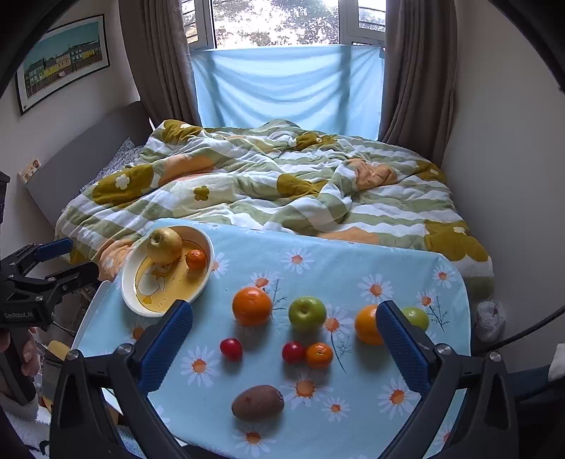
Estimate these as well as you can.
What is the distance between the camera and the point at <403, 233> in m? Roughly is fine. -> Roughly 0.58 m
What's the camera depth reading for the point at <134, 178> in m? Roughly is fine. -> Roughly 0.78 m
From the camera's point of view, is the point at <337, 413> or the point at <206, 280> farther away? -> The point at <206, 280>
Between the point at <215, 258> and the point at <299, 144>, which is at greater depth? -> The point at <299, 144>
What's the 3D distance the point at <337, 215> to the point at <403, 233> in m? Roughly is fine. -> Roughly 0.22 m
Tell me the distance between the camera and the point at <337, 215>. Use m. Roughly is fine. -> Roughly 0.68 m
